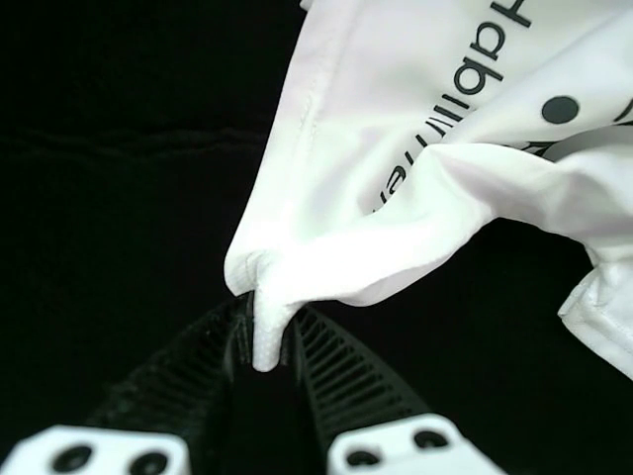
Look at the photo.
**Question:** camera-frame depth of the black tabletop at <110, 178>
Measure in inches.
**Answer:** 8.0

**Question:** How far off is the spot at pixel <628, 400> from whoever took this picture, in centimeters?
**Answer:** 19.6

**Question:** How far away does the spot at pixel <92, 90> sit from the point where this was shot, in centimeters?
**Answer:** 19.9

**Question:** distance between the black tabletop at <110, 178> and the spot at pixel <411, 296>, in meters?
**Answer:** 0.145

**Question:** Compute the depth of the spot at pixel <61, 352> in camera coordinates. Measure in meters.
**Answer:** 0.220

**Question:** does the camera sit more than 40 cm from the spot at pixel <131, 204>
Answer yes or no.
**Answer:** no

